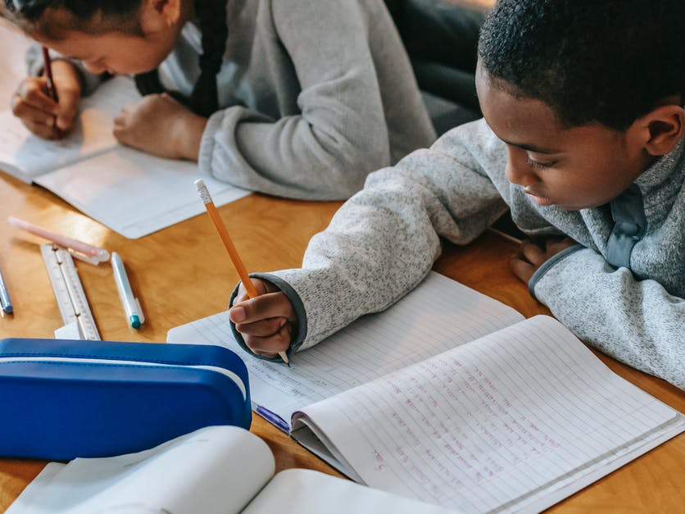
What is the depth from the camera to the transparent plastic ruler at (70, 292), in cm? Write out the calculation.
Edge pixels: (63, 248), (78, 339)
Physical span across the view ≈ 9.7 cm
Span in pixels = √((78 − 63)² + (339 − 248)²) = 92 px
Focal length ≈ 880 px
Depth = focal length × physical span / span in pixels = 880 × 9.7 / 92 = 92.8 cm
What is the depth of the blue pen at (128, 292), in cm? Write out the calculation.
Edge pixels: (112, 252), (140, 329)
Physical span across the view ≈ 8.4 cm
Span in pixels = √((140 − 112)² + (329 − 252)²) = 82 px
Depth = focal length × physical span / span in pixels = 880 × 8.4 / 82 = 90.1 cm
